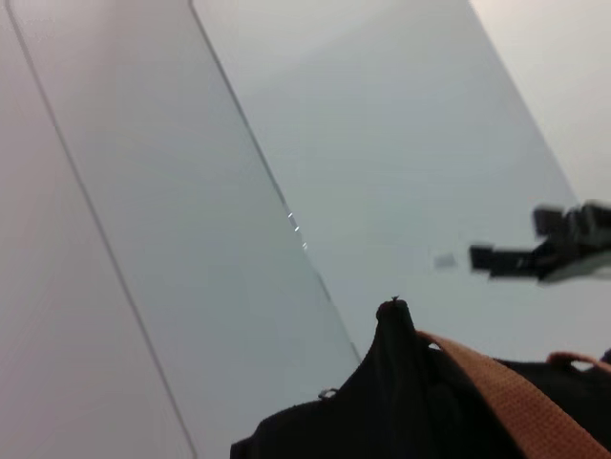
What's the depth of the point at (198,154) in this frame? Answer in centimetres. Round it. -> approx. 85 cm
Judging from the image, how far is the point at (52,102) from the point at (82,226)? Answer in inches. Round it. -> approx. 6 in
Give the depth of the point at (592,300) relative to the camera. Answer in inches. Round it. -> approx. 32 in
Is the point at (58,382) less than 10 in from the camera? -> no
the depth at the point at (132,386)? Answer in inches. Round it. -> approx. 23 in
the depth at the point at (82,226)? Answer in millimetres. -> approx. 627 mm
